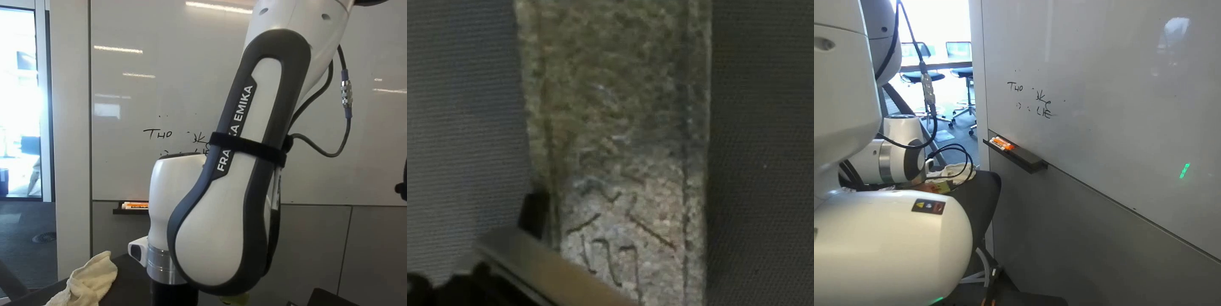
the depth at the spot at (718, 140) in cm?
About 19.5 centimeters.
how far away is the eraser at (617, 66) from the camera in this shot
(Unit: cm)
About 15.7 centimeters.
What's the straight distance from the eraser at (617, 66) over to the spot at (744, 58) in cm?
About 5.2 centimeters.
